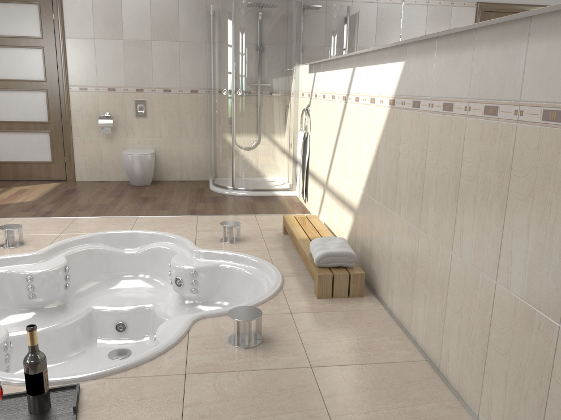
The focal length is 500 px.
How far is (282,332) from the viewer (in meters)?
2.30

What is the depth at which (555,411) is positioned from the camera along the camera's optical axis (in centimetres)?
134

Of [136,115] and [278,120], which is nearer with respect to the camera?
[278,120]

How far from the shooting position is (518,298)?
1495 mm

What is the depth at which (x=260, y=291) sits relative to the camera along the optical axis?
311cm

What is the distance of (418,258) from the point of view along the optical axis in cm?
221

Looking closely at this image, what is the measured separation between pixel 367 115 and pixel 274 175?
2.39 m

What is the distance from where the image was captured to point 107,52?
5.51 m

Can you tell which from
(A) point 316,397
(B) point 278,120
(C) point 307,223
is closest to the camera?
(A) point 316,397

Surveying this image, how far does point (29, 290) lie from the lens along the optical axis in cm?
313

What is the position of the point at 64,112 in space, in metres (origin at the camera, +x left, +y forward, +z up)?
(2.41, 5.59, 1.08)

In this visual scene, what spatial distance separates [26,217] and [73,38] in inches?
91.1

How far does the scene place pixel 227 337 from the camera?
7.37ft

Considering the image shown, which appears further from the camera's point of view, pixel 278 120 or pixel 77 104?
pixel 77 104

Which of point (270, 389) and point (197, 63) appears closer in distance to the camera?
point (270, 389)

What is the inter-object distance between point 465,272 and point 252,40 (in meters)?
3.71

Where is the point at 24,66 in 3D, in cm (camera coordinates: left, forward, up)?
(279, 546, 156)

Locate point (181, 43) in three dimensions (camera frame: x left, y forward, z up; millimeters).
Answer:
(1104, 5597, 1860)

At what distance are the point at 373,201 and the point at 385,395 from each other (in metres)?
1.21

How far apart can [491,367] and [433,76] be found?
1.14m

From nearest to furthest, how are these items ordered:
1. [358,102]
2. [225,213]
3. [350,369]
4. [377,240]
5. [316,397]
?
[316,397]
[350,369]
[377,240]
[358,102]
[225,213]

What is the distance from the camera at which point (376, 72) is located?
2.73 m

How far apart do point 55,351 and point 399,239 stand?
7.44ft
